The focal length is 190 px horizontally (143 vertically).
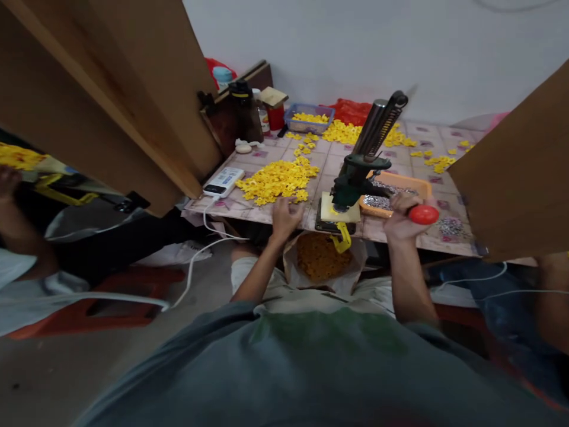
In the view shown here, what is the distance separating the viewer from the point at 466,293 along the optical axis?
705mm

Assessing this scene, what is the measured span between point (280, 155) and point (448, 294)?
1.11 m

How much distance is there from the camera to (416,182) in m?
0.56

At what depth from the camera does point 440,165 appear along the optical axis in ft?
2.17

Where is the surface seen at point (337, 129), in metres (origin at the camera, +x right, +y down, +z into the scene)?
(0.243, -0.506, 0.800)

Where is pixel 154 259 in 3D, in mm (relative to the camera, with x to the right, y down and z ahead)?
(-671, 323, 1102)

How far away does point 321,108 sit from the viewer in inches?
34.34

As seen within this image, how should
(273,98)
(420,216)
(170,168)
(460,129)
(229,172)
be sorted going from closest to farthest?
(420,216) < (170,168) < (229,172) < (273,98) < (460,129)

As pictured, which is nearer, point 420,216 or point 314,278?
point 420,216

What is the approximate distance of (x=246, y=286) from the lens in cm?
43.5

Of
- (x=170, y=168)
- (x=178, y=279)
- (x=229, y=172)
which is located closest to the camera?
(x=170, y=168)

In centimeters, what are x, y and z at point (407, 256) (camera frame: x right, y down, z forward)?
(21.4, 9.9, 29.4)

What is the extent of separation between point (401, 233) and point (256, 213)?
404 millimetres

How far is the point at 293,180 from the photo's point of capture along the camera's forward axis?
614mm

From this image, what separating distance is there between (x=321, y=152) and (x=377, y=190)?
44.5 centimetres

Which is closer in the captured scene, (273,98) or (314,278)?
(273,98)

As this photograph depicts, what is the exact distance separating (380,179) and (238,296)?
2.008ft

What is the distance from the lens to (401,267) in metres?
0.31

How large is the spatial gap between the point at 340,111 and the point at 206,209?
2.800ft

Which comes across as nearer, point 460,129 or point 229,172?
point 229,172

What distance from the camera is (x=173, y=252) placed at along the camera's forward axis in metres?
1.12

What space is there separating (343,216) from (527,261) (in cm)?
54.2

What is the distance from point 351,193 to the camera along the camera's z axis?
0.38 m
